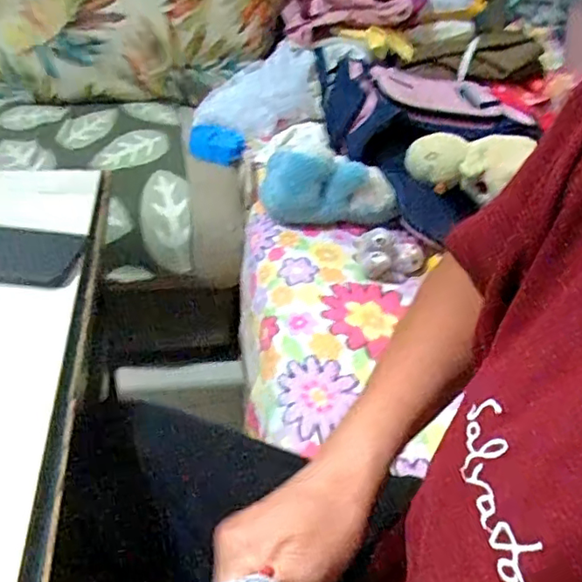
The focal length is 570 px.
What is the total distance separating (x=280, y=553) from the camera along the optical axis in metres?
0.27

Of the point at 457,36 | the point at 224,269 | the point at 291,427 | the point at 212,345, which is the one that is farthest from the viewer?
the point at 457,36

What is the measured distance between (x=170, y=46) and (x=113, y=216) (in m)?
0.48

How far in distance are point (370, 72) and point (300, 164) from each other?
416mm

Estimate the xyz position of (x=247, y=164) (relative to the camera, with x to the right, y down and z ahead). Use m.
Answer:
(-0.083, -0.244, 1.106)

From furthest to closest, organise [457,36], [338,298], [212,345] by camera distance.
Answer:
1. [457,36]
2. [212,345]
3. [338,298]

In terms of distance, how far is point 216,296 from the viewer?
1071 mm

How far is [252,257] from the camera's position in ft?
2.98

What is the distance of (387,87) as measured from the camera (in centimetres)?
111.5

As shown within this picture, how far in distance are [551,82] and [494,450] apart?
139.3 cm

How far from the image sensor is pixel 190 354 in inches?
46.44

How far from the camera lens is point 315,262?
32.31 inches

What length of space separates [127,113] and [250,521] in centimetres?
107.9

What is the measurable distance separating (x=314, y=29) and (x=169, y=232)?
1.905 feet

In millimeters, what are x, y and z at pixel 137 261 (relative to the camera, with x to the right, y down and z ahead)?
(-258, -49, 963)

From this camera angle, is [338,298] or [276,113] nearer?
[338,298]

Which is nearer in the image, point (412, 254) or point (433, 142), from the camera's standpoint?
point (412, 254)

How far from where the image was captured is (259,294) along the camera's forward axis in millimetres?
832

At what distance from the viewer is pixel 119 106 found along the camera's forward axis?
1.21 metres

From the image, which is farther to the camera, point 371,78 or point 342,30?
point 342,30

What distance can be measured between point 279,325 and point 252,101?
62.4cm

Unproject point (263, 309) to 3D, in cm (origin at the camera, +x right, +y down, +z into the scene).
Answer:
(-3.8, 2.6, 79.3)

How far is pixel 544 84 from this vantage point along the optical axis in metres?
1.36
